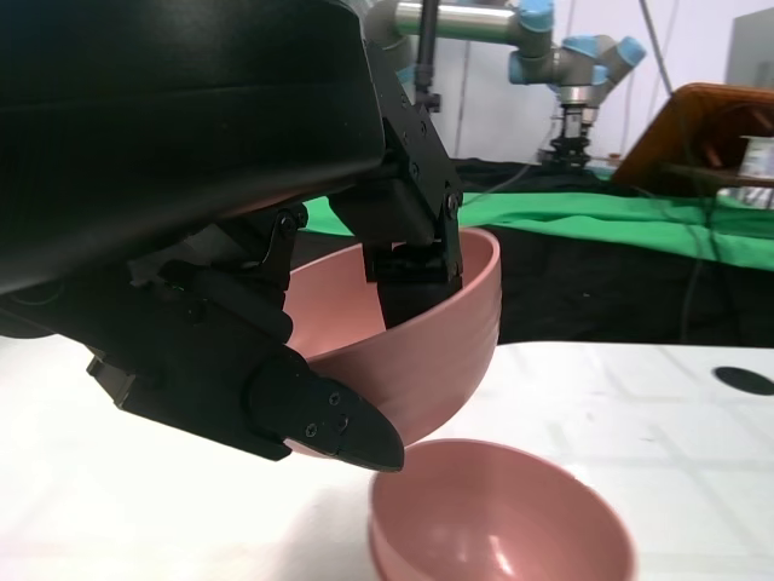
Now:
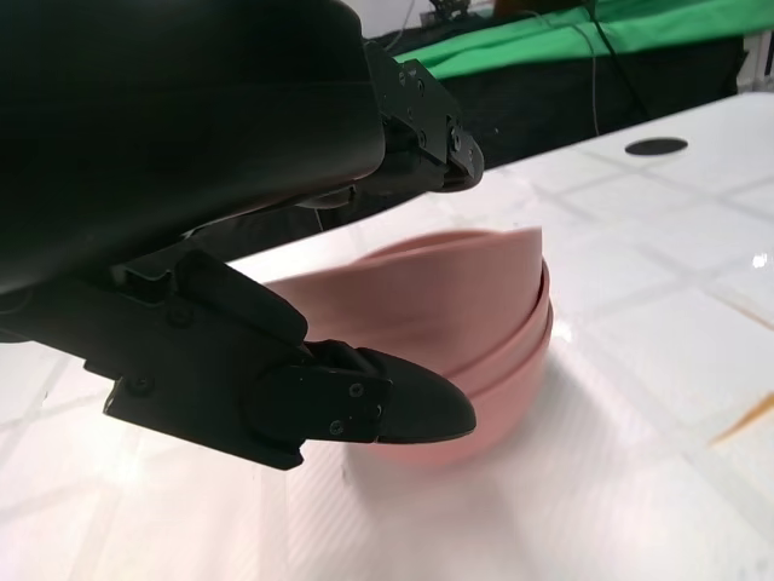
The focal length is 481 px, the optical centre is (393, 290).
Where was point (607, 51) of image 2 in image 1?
[714, 258]
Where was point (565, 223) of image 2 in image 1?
[638, 436]
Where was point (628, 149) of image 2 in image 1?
[717, 371]
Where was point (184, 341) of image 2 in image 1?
on the gripper
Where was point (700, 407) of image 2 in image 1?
out of view
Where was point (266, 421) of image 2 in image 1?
on the gripper
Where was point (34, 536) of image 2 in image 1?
out of view
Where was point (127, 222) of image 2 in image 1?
on the gripper
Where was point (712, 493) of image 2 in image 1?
out of view
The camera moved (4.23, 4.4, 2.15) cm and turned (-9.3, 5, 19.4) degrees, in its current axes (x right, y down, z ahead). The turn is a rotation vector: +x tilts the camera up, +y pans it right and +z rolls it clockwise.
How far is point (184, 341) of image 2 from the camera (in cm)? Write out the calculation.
In image 1: it moves with the camera, so can't triangulate
Depth ≈ 8.5 cm
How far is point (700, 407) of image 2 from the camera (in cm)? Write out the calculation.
In image 1: out of view, so can't triangulate
Depth ≈ 21.4 cm
